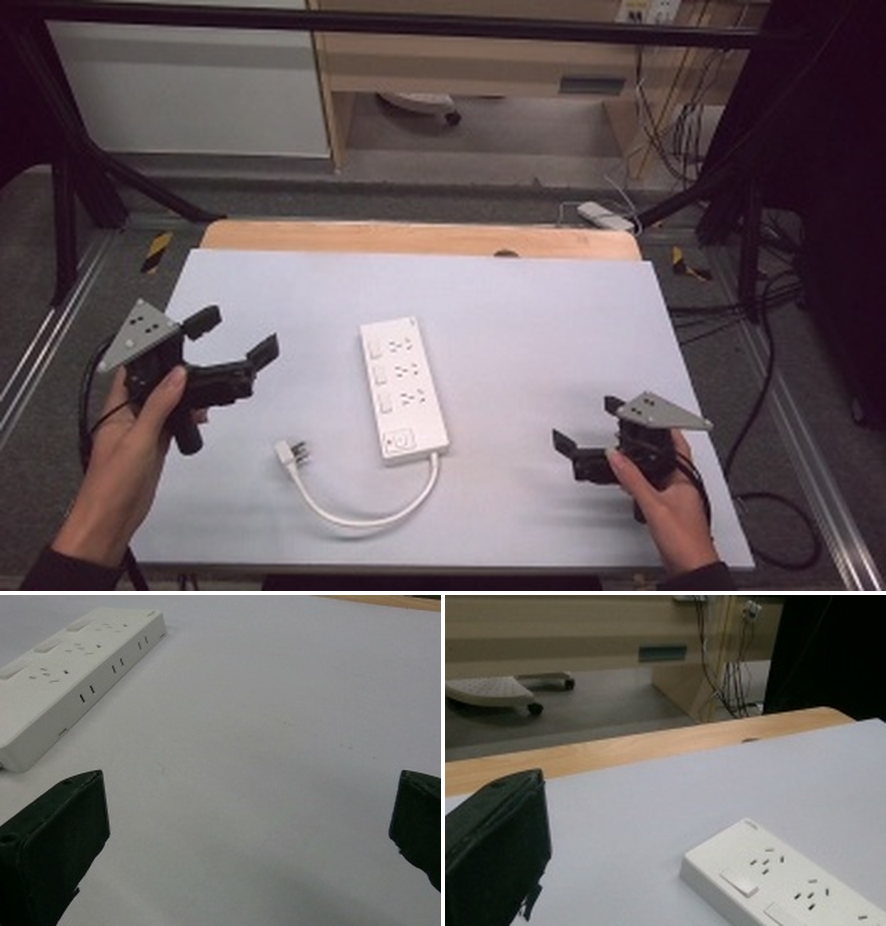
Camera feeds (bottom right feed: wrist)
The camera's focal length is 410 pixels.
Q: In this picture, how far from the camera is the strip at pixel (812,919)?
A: About 0.29 m
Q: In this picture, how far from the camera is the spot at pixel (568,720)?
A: About 1.90 m
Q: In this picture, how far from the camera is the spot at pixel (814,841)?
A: About 0.40 m
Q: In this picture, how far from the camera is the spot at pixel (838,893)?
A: About 0.31 m
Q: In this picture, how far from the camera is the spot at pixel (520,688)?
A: About 1.88 m
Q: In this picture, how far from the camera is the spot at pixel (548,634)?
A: About 1.42 m
